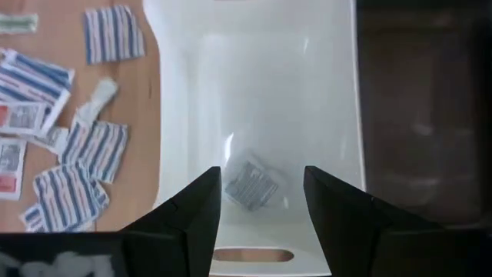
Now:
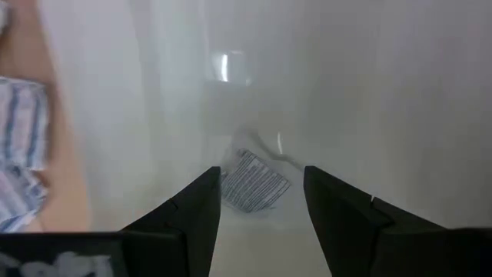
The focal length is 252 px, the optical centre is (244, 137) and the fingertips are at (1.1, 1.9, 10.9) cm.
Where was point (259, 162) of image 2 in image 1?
[257, 171]
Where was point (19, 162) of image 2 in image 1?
[98, 177]
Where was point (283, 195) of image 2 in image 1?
[273, 195]
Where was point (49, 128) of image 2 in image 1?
[123, 154]
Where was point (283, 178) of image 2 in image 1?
[272, 182]
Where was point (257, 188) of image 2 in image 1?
[257, 191]
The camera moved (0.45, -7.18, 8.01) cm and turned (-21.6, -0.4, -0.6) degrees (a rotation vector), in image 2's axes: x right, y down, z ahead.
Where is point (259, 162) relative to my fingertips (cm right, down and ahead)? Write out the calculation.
Match in image 1: (257, 171)
Lens distortion: small
Without the rotation = (257, 171) rotated by (21.6, 0.4, 0.6) degrees = (259, 75)
Parallax in y = 75 − 162 = -87 px
Pixels from centre = 75 − 137 = -62 px
Depth = (focal length × move down − pixels from centre × move ahead) / parallax = (252 × (-7.18) − (-62) × 8.01) / (-87) = (-1809.36 − (-496.62)) / (-87) = -1312.74 / (-87) = 15.1 cm
Right of the camera = (x − centre x) × depth / focal length = (259 − 244) × 15.1 / 252 = 0.9 cm
Down from the camera = (y − centre y) × depth / focal length = (162 − 137) × 15.1 / 252 = 1.5 cm
From the fingertips = (right, down, depth) − fingertips = (0.9, 1.5, 15.1) − (1.1, 1.9, 10.9) = (-0.2, -0.4, 4.2) cm
Between the fingers? no
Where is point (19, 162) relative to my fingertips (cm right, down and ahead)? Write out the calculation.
Match in image 1: (98, 177)
Lens distortion: small
Without the rotation = (98, 177) rotated by (21.6, 0.4, 0.6) degrees = (99, 79)
Parallax in y = 79 − 162 = -83 px
Pixels from centre = 79 − 137 = -58 px
Depth = (focal length × move down − pixels from centre × move ahead) / parallax = (252 × (-7.18) − (-58) × 8.01) / (-83) = (-1809.36 − (-464.58)) / (-83) = -1344.78 / (-83) = 16.2 cm
Right of the camera ≈ -14.7 cm
Down from the camera ≈ 1.6 cm
From the fingertips = (right, down, depth) − fingertips = (-14.7, 1.6, 16.2) − (1.1, 1.9, 10.9) = (-15.8, -0.3, 5.3) cm
Between the fingers? no
